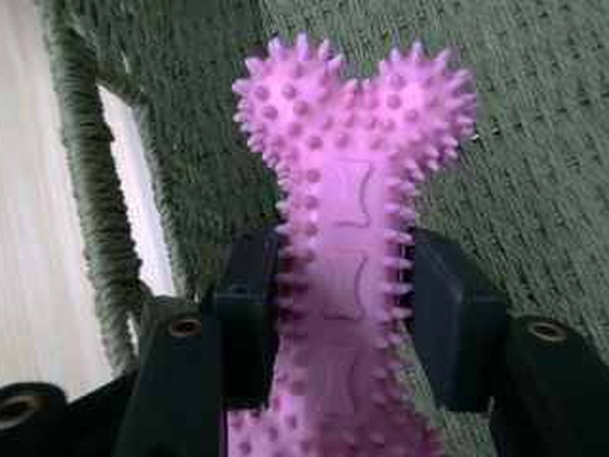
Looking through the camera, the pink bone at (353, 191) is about 80 millimetres away.
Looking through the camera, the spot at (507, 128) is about 206 millimetres away.
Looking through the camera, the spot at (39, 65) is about 275 millimetres away.
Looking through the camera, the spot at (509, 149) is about 205 millimetres away.
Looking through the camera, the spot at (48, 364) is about 244 millimetres away.
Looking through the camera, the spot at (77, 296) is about 246 millimetres away.
